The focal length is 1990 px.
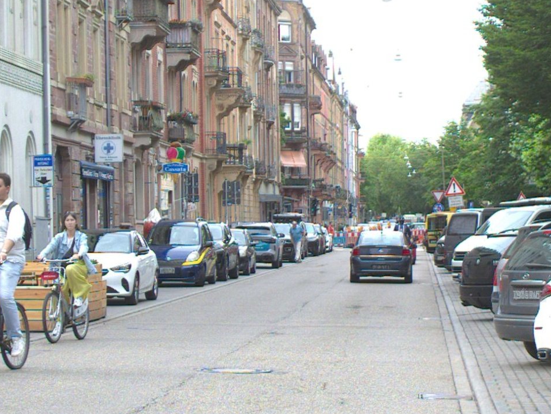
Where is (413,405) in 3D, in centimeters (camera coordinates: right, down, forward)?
(122, 175, 1772)

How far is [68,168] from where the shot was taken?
46025mm

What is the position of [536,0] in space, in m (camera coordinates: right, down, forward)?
(5.81, -4.54, 44.60)

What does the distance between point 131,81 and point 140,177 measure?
3.46 meters

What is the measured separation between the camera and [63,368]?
20.8 m

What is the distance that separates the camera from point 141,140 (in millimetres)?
61722

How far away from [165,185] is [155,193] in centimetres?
145

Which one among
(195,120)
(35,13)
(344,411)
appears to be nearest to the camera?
(344,411)

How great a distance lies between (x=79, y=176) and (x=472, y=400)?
1361 inches

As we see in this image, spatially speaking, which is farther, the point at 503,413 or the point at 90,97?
the point at 90,97

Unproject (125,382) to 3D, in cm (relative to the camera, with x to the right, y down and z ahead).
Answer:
(-146, 169, 1924)

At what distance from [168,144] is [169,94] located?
3.66m

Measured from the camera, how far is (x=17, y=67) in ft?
145

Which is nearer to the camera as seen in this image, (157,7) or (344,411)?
(344,411)

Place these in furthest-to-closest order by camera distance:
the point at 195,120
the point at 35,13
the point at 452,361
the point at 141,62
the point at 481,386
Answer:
the point at 195,120 > the point at 141,62 > the point at 35,13 > the point at 452,361 > the point at 481,386

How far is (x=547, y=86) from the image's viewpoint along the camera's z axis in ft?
169

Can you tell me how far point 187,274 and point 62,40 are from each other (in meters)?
6.55

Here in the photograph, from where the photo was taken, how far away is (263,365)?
21.9 metres

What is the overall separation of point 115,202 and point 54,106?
9.21 metres

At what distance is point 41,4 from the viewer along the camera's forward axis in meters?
48.2

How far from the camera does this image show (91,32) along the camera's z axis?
53140 millimetres

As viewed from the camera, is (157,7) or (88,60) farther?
(157,7)

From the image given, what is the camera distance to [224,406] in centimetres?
1725
